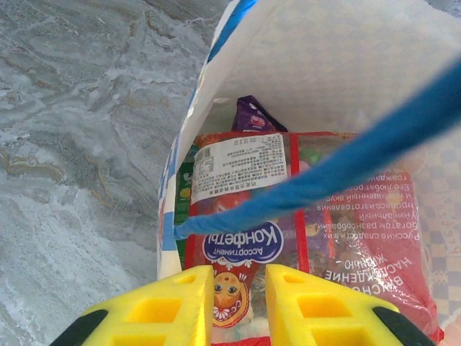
Q: Looking at this image, which object is closer to the gripper's fingertips: the bag at (339,65) or the purple packet at (252,115)? Return JSON.
A: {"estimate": "bag"}
Q: If the fingertips moved straight toward the red packet at (346,253) and could travel 6.6 cm, would they fall short of it? Return JSON.
A: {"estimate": true}
